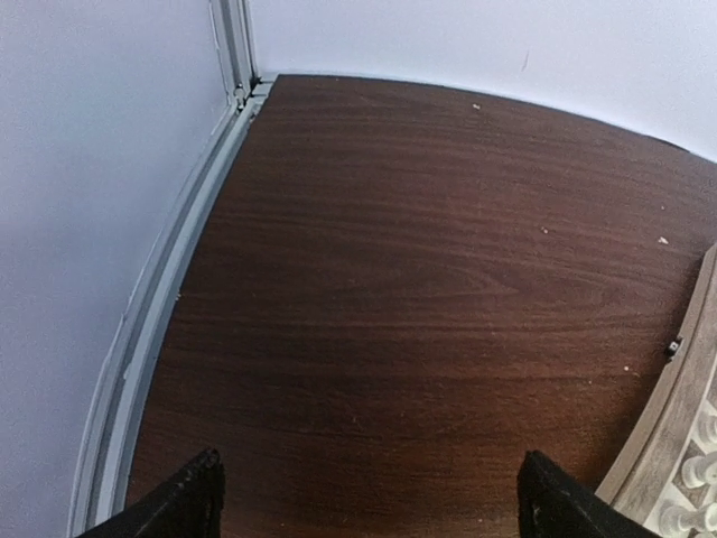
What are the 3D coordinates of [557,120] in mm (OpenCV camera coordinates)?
(196, -166, 336)

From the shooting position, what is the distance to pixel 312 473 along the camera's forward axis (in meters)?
0.159

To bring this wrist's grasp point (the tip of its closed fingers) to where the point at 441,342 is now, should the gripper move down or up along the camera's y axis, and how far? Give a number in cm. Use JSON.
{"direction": "up", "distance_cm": 2.0}

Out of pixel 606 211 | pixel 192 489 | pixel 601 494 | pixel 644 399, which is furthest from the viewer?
pixel 606 211

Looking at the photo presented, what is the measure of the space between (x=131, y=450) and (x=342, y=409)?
0.115 meters

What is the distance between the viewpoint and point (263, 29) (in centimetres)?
33.8

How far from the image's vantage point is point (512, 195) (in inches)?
10.42

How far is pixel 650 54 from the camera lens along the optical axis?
0.295 m

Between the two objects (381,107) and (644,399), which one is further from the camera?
(381,107)

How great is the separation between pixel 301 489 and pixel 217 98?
1.214 feet

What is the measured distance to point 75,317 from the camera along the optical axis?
177 millimetres

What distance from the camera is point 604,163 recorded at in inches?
11.95

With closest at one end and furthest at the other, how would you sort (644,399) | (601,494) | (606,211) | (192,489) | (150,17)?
(192,489), (601,494), (644,399), (150,17), (606,211)

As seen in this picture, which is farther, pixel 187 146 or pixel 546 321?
pixel 187 146

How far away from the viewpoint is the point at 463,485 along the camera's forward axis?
15.8 cm

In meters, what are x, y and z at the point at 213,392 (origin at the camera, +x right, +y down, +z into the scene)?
(-0.079, 0.057, 0.176)

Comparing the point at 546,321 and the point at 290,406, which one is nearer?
the point at 290,406

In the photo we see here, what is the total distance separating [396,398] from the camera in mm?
181

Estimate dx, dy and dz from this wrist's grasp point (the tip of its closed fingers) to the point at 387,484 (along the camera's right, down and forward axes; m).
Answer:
(0.008, 0.042, 0.065)

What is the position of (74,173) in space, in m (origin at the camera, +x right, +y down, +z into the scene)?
(-0.170, -0.062, 0.167)

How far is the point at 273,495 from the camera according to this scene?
152 mm

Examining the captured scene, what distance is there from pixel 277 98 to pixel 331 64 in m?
0.096

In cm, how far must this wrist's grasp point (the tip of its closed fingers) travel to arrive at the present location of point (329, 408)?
8.6

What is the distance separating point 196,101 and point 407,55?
22.4 centimetres

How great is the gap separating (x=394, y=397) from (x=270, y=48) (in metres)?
0.381

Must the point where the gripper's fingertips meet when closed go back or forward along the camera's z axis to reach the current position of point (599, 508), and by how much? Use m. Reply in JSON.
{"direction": "back", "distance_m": 0.033}

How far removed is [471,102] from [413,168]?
0.129m
